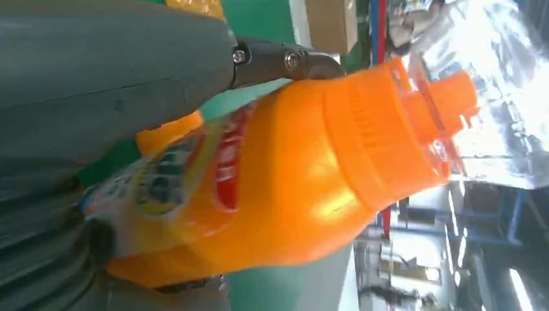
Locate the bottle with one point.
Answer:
(285, 175)

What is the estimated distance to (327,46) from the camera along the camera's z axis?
775 millimetres
